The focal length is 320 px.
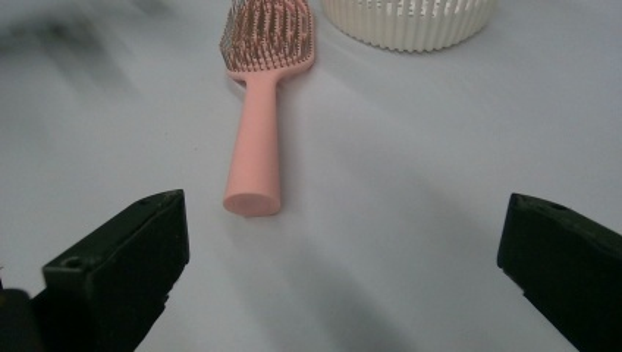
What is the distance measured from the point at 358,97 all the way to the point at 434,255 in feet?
0.401

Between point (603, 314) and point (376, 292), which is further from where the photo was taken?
point (376, 292)

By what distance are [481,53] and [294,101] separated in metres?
0.148

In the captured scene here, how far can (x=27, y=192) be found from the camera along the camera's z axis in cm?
21.6

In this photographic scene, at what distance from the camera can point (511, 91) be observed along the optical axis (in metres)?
0.216

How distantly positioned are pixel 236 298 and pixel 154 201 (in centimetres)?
9.9

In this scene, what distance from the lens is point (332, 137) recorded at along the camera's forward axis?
21.2cm

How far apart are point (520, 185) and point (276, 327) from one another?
0.498 feet

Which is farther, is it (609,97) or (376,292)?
(609,97)

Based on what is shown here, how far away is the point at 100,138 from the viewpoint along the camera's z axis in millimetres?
237

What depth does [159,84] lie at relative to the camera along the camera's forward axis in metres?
0.266

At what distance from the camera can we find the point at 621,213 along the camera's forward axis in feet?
0.533

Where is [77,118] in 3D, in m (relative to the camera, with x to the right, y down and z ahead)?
(-0.187, -0.046, 0.254)

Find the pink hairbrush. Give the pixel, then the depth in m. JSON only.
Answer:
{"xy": [267, 34], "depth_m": 0.259}

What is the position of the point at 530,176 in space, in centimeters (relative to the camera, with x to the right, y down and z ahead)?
(12.5, 0.1, 18.0)

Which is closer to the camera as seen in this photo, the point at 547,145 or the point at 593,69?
the point at 547,145

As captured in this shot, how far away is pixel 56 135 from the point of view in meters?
0.245

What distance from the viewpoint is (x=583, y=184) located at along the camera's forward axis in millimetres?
174
